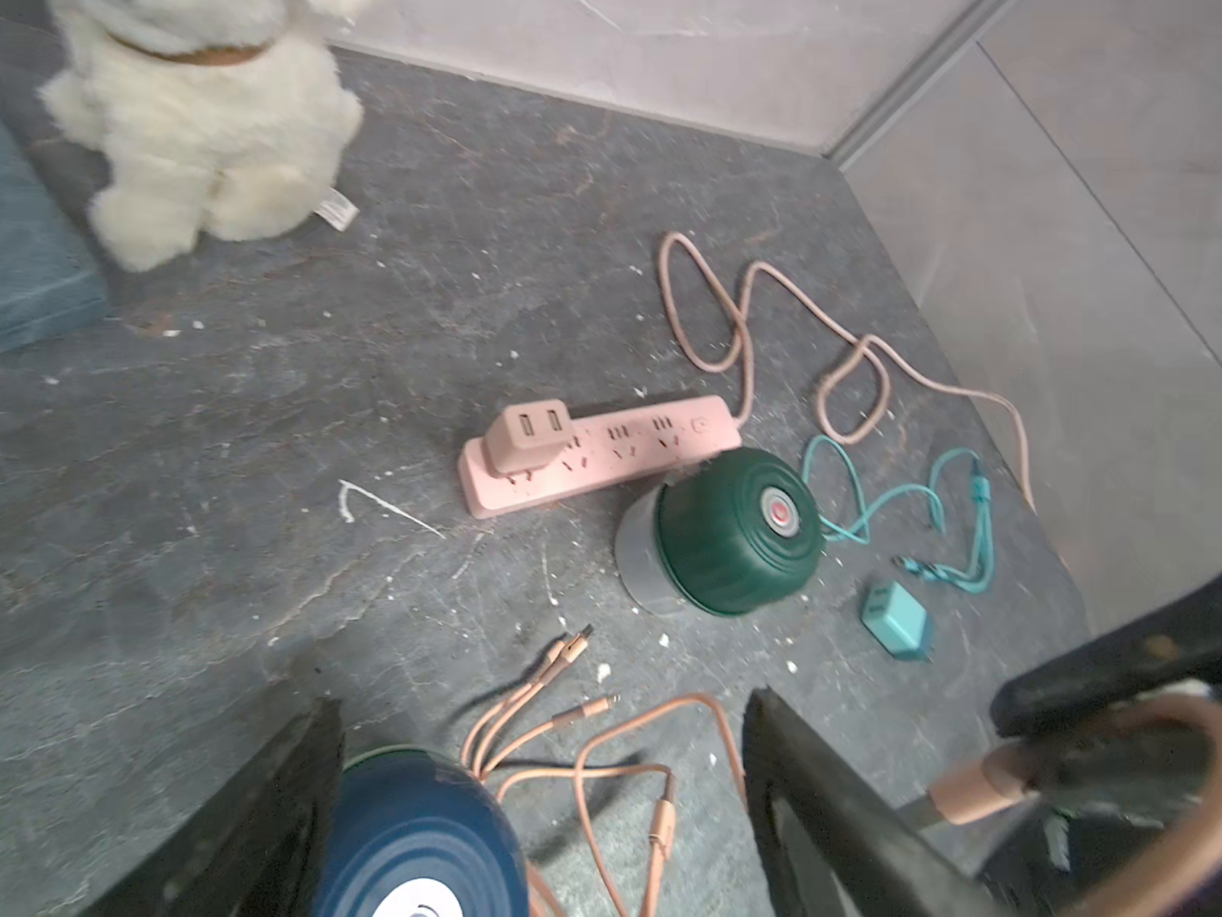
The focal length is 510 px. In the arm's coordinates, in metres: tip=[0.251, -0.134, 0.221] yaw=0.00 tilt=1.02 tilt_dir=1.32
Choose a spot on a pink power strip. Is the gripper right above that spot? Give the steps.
Pink power strip: pixel (602, 452)
Going straight down, the gripper lands at: (386, 735)
Error right in the image ≈ 0.118 m
Error up in the image ≈ 0.161 m
Image right, in the arm's axes = (cos(yaw), sin(yaw)) = (cos(0.00), sin(0.00)) = (1.000, 0.000)
Image up, in the arm's axes = (-sin(yaw), cos(yaw)) = (0.000, 1.000)
Move = error right * image right + error up * image up = 0.118 * (1.000, 0.000) + 0.161 * (0.000, 1.000) = (0.118, 0.161) m
Target = tip + move = (0.251, -0.134) + (0.118, 0.161) = (0.369, 0.027) m
Distance to move = sqrt(0.118^2 + 0.161^2) = 0.200 m
Lined up (within 0.02 m)? 0.200 >= 0.02, so no
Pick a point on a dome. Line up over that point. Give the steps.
Dome: pixel (415, 842)
Going straight down, the gripper lands at: (386, 735)
Error right in the image ≈ -0.002 m
Error up in the image ≈ -0.028 m
Image right, in the arm's axes = (cos(yaw), sin(yaw)) = (cos(0.00), sin(0.00)) = (1.000, 0.000)
Image up, in the arm's axes = (-sin(yaw), cos(yaw)) = (0.000, 1.000)
Move = error right * image right + error up * image up = -0.002 * (1.000, 0.000) + (-0.028) * (0.000, 1.000) = (-0.002, -0.028) m
Target = tip + move = (0.251, -0.134) + (-0.002, -0.028) = (0.249, -0.162) m
Distance to move = sqrt((-0.002)^2 + (-0.028)^2) = 0.028 m
Lined up to begin with (within 0.02 m)? 0.028 >= 0.02, so no
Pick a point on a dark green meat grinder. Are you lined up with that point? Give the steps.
Dark green meat grinder: pixel (725, 533)
Going straight down, the gripper lands at: (386, 735)
Error right in the image ≈ 0.145 m
Error up in the image ≈ 0.087 m
Image right, in the arm's axes = (cos(yaw), sin(yaw)) = (cos(0.00), sin(0.00)) = (1.000, 0.000)
Image up, in the arm's axes = (-sin(yaw), cos(yaw)) = (0.000, 1.000)
Move = error right * image right + error up * image up = 0.145 * (1.000, 0.000) + 0.087 * (0.000, 1.000) = (0.145, 0.087) m
Target = tip + move = (0.251, -0.134) + (0.145, 0.087) = (0.396, -0.047) m
Distance to move = sqrt(0.145^2 + 0.087^2) = 0.169 m
Lined up (within 0.02 m)? 0.169 >= 0.02, so no
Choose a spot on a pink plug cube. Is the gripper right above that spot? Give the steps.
Pink plug cube: pixel (530, 433)
Going straight down, the gripper lands at: (386, 735)
Error right in the image ≈ 0.047 m
Error up in the image ≈ 0.138 m
Image right, in the arm's axes = (cos(yaw), sin(yaw)) = (cos(0.00), sin(0.00)) = (1.000, 0.000)
Image up, in the arm's axes = (-sin(yaw), cos(yaw)) = (0.000, 1.000)
Move = error right * image right + error up * image up = 0.047 * (1.000, 0.000) + 0.138 * (0.000, 1.000) = (0.047, 0.138) m
Target = tip + move = (0.251, -0.134) + (0.047, 0.138) = (0.298, 0.004) m
Distance to move = sqrt(0.047^2 + 0.138^2) = 0.146 m
Lined up (within 0.02 m)? 0.146 >= 0.02, so no
